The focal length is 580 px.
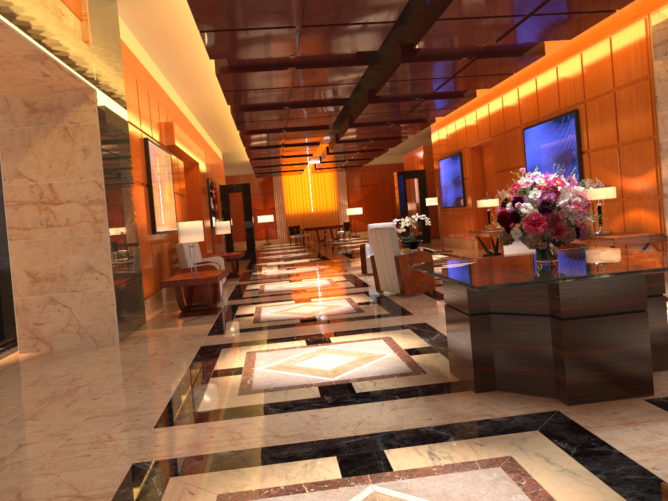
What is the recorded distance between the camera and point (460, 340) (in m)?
3.82

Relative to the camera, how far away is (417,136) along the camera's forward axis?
78.9 feet

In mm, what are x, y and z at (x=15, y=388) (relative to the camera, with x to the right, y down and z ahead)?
(-2589, 1309, 4696)

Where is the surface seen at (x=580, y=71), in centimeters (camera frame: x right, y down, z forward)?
(396, -250, 927)

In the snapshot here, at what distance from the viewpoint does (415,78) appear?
30.6 feet

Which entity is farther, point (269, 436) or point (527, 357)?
point (527, 357)

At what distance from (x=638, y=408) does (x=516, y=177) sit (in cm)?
938

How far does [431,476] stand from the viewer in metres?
2.54

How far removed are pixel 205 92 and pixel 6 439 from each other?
10393mm

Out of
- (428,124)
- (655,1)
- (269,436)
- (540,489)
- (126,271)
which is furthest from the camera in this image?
(428,124)

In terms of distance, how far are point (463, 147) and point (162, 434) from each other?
13.0 m

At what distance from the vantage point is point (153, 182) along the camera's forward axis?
881 cm

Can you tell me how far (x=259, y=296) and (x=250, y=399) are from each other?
540 cm

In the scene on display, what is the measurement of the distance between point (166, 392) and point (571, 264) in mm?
2952

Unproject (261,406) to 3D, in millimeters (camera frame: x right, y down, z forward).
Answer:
(-464, 1149, 3717)

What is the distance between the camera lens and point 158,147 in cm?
943

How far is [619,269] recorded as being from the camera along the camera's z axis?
10.7 feet

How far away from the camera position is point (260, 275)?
12.8 meters

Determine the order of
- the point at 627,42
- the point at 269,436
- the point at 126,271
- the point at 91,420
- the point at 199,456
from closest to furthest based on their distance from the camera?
the point at 199,456 → the point at 269,436 → the point at 91,420 → the point at 126,271 → the point at 627,42

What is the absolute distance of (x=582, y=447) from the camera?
2.70 m

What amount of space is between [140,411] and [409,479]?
2.05m

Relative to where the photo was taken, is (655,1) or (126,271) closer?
(126,271)
